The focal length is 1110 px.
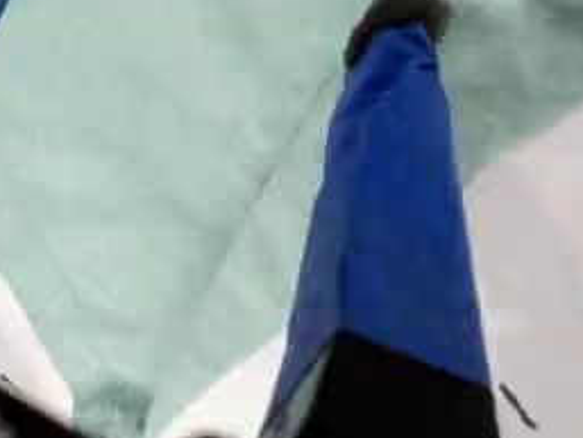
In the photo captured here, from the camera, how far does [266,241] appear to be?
0.339 m

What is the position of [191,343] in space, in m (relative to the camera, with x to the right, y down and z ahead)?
(-0.032, 0.040, 0.373)

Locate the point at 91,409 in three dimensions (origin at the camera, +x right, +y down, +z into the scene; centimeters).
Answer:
(-7.0, 6.6, 40.8)

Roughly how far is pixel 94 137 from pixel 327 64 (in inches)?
3.42

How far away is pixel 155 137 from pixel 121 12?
0.041 meters

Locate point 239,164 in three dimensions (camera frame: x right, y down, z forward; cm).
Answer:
(-1.5, -1.6, 33.0)

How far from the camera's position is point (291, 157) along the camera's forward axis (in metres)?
0.319

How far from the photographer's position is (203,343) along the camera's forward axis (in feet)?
1.215

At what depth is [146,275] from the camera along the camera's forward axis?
1.202 ft

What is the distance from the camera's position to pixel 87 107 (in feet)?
1.119

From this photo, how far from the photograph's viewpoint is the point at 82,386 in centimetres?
40.4

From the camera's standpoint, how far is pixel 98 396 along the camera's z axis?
40.3 centimetres

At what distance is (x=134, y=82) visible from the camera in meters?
0.328

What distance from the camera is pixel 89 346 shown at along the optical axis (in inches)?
15.45
